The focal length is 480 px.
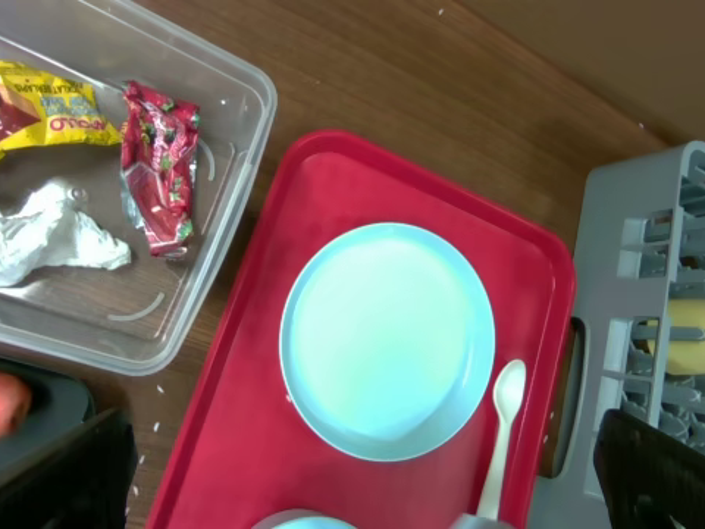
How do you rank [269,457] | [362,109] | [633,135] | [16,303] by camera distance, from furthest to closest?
[633,135]
[362,109]
[269,457]
[16,303]

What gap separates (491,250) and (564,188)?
0.390 feet

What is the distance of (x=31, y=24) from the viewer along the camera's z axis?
0.999 feet

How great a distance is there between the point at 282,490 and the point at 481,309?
0.21 m

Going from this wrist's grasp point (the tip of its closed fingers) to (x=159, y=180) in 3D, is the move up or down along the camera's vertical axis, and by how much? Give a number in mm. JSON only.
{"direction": "up", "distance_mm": 92}

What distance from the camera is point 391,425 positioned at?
383 millimetres

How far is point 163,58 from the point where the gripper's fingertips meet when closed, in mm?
276

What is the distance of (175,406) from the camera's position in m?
0.34

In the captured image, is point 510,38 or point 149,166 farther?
point 510,38

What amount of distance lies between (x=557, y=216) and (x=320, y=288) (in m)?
0.26

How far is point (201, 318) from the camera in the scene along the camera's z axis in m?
0.35

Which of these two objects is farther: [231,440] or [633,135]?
[633,135]

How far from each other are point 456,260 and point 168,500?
0.28 meters

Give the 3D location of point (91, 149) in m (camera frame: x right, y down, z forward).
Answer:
(-0.180, -0.080, 0.334)

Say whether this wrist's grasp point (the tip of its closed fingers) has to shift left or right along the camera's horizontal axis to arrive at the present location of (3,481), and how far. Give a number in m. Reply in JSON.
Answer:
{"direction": "left", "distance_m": 0.050}

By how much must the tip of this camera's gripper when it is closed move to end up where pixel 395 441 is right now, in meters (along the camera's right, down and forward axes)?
(0.032, 0.107, 0.283)

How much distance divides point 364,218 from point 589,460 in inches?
10.87

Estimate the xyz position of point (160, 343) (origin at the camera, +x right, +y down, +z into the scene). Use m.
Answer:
(-0.133, 0.055, 0.335)

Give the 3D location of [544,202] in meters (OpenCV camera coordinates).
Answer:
(0.193, -0.063, 0.471)

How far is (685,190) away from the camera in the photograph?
1.553 ft

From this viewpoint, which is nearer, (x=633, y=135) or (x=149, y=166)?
(x=149, y=166)

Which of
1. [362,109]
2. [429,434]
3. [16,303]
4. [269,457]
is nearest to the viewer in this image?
[16,303]

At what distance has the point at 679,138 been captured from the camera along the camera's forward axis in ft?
1.75

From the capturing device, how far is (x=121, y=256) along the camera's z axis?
324 mm

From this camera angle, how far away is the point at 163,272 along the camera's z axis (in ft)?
1.13

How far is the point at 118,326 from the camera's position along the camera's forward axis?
33.0 cm

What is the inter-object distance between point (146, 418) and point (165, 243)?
12.1 centimetres
